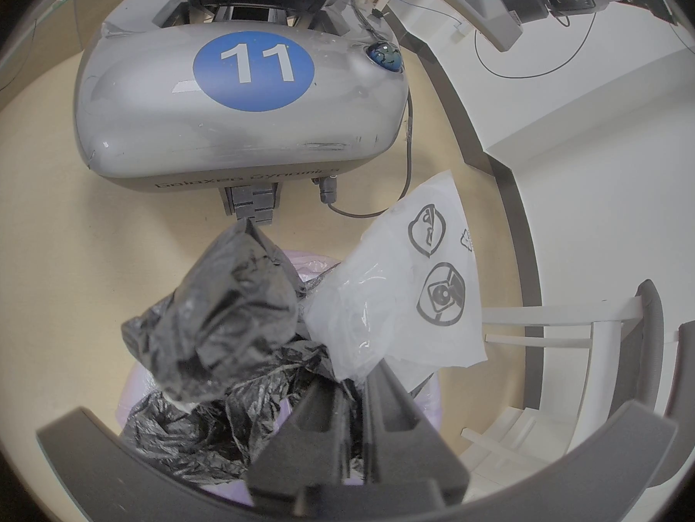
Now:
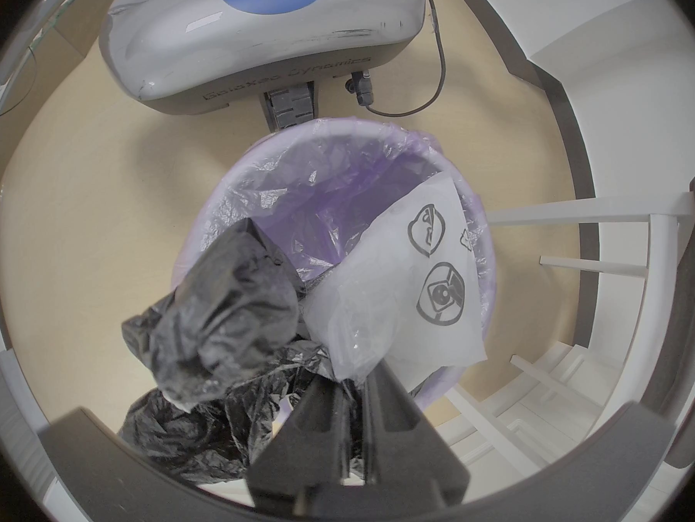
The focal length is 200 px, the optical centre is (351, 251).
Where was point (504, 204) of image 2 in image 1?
hidden
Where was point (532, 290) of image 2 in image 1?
[478, 367]
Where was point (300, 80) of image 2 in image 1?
[263, 181]
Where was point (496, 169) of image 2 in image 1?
hidden
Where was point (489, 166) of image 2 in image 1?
hidden
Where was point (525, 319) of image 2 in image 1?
[472, 394]
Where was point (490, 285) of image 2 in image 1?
[431, 416]
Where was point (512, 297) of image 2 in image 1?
[458, 377]
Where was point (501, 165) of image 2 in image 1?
hidden
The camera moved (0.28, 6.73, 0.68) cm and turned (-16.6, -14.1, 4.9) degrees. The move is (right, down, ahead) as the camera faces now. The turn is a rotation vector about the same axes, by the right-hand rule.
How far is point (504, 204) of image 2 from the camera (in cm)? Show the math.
Match in image 1: hidden, so can't triangulate
Depth ≈ 45.5 cm
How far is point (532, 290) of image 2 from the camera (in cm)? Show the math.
Match in image 1: (478, 367)
Lens distortion: too large to triangulate
Depth ≈ 51.0 cm
